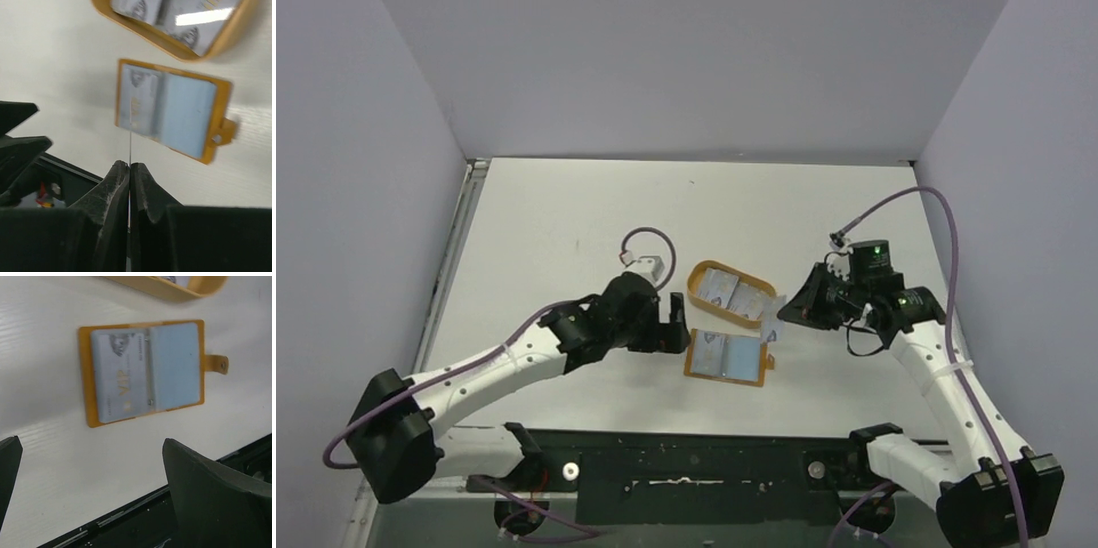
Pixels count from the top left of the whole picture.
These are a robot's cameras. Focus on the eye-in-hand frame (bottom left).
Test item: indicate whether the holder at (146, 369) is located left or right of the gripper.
right
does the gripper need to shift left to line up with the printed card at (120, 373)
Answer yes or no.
no
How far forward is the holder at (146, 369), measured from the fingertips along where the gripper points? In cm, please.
12.9 centimetres
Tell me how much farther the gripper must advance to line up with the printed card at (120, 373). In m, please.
0.116 metres
